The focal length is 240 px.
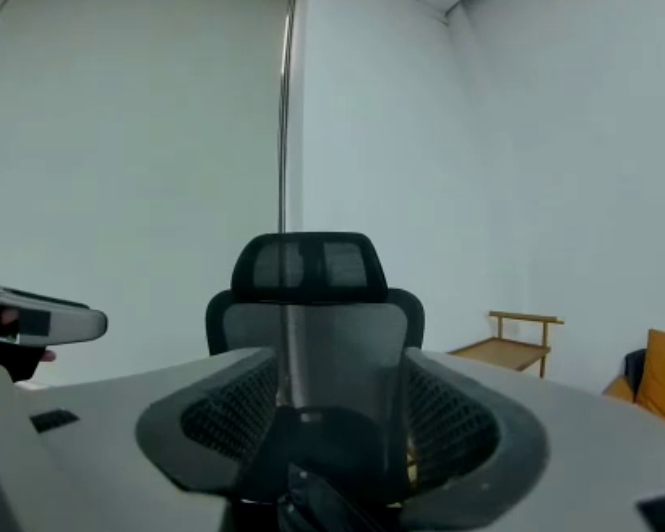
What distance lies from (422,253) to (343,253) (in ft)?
1.625

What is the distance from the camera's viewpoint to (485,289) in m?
1.178

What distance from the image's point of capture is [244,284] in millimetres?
589

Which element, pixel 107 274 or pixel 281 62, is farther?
pixel 281 62

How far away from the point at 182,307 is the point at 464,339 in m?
1.220

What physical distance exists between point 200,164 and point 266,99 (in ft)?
1.351

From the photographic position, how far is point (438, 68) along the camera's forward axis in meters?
1.062

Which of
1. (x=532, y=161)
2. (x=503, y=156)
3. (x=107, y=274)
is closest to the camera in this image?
(x=107, y=274)

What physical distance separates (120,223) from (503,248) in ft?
5.809

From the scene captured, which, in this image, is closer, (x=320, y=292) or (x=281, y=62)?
(x=320, y=292)

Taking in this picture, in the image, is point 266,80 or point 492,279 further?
point 492,279

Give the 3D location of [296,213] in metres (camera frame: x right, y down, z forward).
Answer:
(-0.123, -0.175, 0.805)

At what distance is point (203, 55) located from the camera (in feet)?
2.468

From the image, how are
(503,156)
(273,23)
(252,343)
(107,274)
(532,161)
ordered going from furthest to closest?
(503,156) > (532,161) > (273,23) > (107,274) > (252,343)

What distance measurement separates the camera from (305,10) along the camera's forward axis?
728 millimetres

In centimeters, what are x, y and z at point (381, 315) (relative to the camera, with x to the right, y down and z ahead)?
(12.4, 12.6, 61.7)

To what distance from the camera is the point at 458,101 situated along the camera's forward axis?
112.3cm

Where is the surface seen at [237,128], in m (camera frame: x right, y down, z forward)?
(-0.388, -0.541, 0.854)

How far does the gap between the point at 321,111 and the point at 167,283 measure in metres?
0.822

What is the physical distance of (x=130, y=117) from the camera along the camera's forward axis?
67.0cm

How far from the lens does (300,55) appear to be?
758 mm

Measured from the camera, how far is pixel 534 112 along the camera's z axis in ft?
2.994

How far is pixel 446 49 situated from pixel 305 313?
5.780ft
